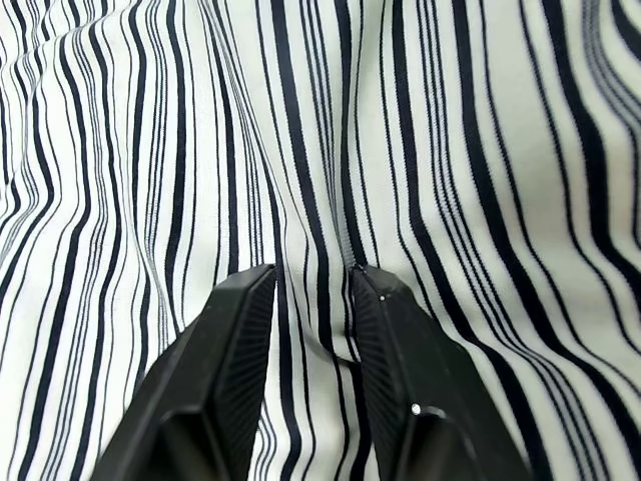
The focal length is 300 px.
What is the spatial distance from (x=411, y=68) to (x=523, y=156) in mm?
40

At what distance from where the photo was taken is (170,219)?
0.404 feet

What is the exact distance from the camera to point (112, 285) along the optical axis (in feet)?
0.424

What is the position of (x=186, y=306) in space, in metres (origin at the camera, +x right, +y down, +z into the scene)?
(-0.054, 0.020, 0.119)

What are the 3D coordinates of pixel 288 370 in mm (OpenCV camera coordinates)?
(-12, 39, 104)

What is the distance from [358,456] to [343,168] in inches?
3.60

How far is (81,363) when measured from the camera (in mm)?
128

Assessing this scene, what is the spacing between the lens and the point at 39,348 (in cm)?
13.2

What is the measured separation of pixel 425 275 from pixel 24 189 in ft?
0.636

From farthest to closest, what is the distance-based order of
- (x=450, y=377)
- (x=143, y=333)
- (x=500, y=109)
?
(x=143, y=333) > (x=500, y=109) > (x=450, y=377)

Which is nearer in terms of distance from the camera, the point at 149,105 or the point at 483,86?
the point at 483,86

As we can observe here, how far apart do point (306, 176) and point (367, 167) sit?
0.065 feet

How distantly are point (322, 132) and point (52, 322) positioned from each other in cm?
14.0

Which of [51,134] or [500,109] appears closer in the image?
[500,109]

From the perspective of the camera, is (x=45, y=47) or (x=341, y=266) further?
(x=45, y=47)

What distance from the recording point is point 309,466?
97 millimetres

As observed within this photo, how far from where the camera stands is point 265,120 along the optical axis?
104 millimetres

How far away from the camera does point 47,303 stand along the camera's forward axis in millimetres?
133

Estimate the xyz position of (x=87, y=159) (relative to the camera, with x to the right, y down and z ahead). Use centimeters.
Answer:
(-10.9, -4.4, 14.0)

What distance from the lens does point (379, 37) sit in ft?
0.293

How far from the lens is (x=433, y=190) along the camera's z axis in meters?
0.093

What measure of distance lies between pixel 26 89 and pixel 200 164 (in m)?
0.126

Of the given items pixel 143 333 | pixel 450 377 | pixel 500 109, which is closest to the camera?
pixel 450 377
